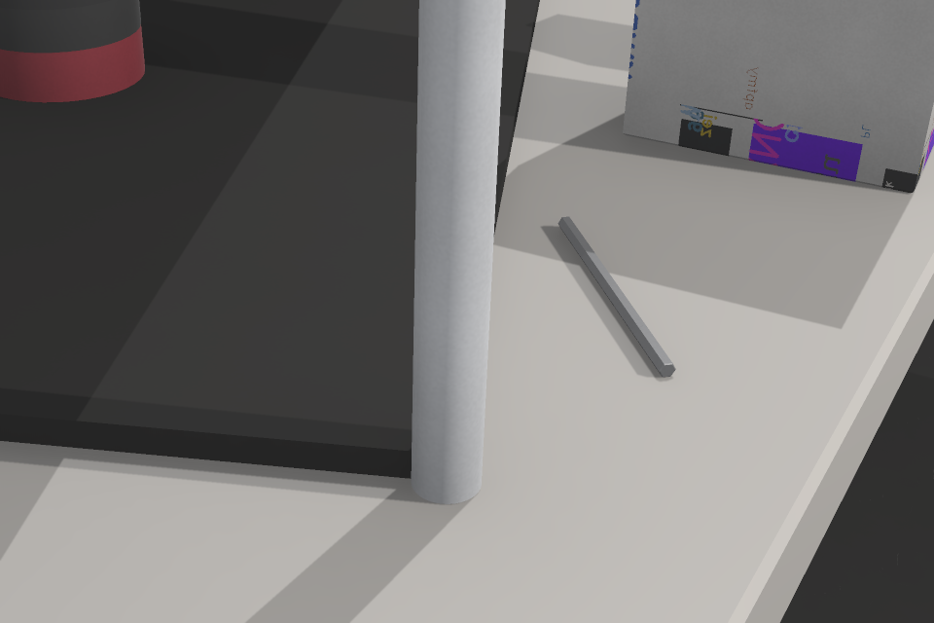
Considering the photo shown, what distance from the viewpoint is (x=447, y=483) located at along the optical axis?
0.784 ft

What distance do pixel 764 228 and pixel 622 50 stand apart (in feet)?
0.46

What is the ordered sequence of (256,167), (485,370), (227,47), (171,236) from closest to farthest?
(485,370)
(171,236)
(256,167)
(227,47)

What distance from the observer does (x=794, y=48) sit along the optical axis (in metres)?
0.36

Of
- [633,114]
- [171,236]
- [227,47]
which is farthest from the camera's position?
[227,47]

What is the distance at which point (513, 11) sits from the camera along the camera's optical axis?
47.7cm

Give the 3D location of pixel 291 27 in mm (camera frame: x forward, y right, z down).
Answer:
(453, -60, -97)

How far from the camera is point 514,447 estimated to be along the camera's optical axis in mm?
258

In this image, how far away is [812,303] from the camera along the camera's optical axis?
312mm

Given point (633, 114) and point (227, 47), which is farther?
point (227, 47)

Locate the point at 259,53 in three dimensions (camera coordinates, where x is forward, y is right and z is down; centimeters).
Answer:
(42.9, -6.7, -8.4)

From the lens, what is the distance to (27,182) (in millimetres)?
339

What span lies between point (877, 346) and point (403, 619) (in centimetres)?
13.6

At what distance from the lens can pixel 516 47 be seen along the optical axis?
443mm

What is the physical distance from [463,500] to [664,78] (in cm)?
18.3

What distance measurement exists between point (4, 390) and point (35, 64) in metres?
0.15

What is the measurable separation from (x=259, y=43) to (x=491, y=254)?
0.792 ft

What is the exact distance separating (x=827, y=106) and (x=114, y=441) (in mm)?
218

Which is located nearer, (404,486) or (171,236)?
(404,486)

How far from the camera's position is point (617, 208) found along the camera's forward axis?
0.35 meters

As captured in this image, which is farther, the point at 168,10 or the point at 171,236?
the point at 168,10

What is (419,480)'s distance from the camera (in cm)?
24.1

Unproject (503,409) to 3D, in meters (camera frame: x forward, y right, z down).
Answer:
(0.269, 0.007, 0.020)
